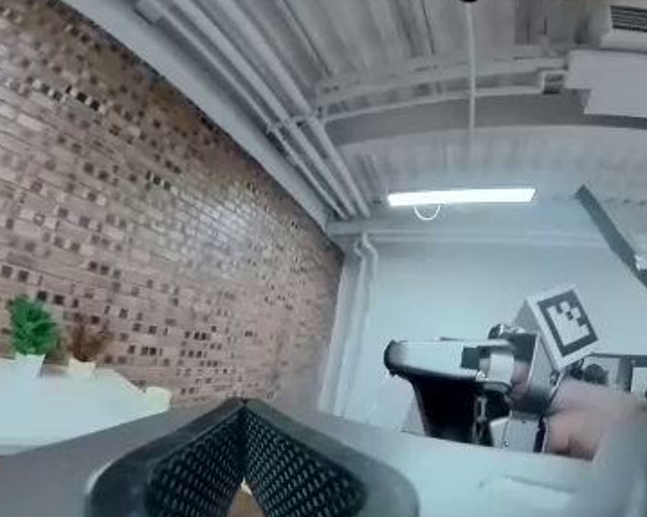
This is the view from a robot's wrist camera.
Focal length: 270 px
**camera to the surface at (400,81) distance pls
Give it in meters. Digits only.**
1.642

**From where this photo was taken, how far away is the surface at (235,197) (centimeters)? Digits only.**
182.6

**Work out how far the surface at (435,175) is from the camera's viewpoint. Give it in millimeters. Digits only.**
3006

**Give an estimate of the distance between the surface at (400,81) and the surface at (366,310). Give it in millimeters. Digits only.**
2548

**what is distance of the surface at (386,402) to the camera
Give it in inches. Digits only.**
120.0

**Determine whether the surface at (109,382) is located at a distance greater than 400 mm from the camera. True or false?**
True.

